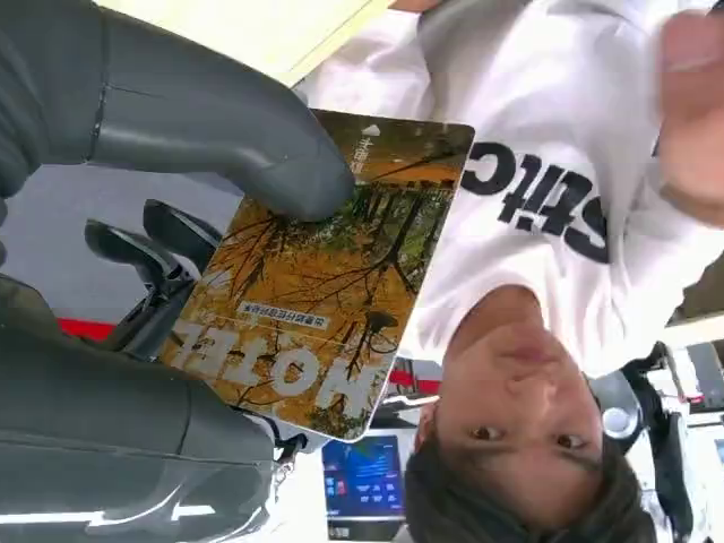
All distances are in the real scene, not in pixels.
the spot at (x=380, y=102) ↔ the spot at (x=364, y=109) distance ... 1.7 centimetres
range to the spot at (x=411, y=43) ... 47.8 centimetres
the spot at (x=380, y=102) z distance from camera ... 47.6 centimetres
the spot at (x=364, y=109) distance to camera ... 47.7 centimetres
